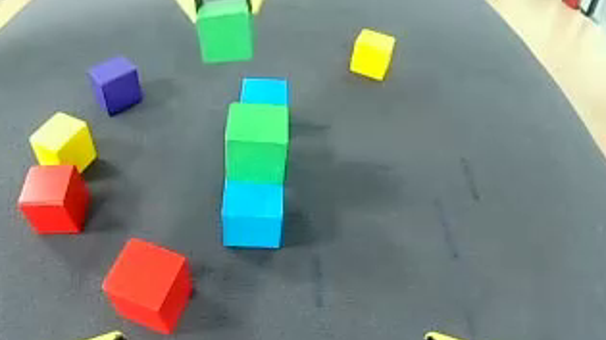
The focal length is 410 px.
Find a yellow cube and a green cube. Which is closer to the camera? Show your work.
Yellow cube: pixel (60, 143), depth ~ 21.8 cm
Green cube: pixel (258, 129), depth ~ 19.2 cm
Comparison: 19.2 < 21.8
Closer to the camera: green cube
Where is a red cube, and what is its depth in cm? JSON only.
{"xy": [52, 200], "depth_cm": 19.1}
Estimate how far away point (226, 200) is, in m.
0.201
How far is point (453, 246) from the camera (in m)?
0.229
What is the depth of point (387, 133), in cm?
29.2
